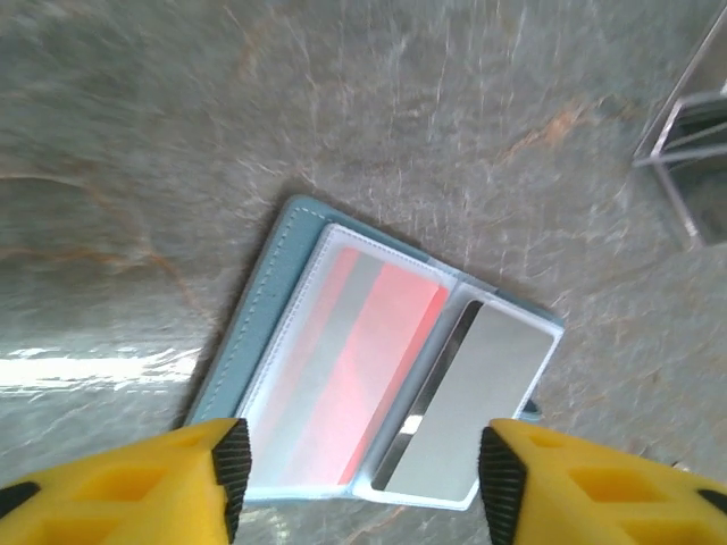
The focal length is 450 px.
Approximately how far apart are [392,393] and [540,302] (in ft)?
0.30

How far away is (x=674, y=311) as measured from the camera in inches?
11.58

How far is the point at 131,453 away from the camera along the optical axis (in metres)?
0.07

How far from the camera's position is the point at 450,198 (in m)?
0.16

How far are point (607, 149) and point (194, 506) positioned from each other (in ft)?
0.67

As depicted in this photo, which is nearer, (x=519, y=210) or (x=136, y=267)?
(x=136, y=267)

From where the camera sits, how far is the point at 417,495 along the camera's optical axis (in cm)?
18.9

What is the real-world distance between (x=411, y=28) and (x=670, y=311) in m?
0.27

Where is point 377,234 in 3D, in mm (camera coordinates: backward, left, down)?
(-140, -6, -12)

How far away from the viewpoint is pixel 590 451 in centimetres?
7.4

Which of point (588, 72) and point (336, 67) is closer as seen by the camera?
point (336, 67)

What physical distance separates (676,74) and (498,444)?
0.672ft

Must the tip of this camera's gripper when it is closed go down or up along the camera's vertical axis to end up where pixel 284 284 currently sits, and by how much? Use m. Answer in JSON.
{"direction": "up", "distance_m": 0.032}

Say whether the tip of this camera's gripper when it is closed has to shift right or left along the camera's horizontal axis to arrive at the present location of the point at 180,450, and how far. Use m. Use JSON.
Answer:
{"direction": "left", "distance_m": 0.031}

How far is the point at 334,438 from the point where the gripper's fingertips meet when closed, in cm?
6.9

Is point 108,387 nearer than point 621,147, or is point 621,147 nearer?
point 108,387

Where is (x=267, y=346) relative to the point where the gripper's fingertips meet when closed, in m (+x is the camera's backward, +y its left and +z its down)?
(-0.042, 0.029, -0.012)

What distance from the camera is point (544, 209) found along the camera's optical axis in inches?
7.35

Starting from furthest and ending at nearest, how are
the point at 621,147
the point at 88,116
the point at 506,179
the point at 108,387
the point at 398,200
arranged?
1. the point at 621,147
2. the point at 506,179
3. the point at 398,200
4. the point at 108,387
5. the point at 88,116

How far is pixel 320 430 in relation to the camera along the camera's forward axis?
0.503 ft

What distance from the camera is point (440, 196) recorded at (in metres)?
0.15

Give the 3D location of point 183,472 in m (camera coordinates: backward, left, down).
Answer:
(-0.067, 0.026, 0.030)

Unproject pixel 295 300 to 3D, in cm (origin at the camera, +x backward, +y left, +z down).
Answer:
(-13.1, 1.8, 0.8)

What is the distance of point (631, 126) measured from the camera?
198mm

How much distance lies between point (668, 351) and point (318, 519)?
27.3 centimetres

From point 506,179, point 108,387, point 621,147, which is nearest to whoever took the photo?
point 108,387
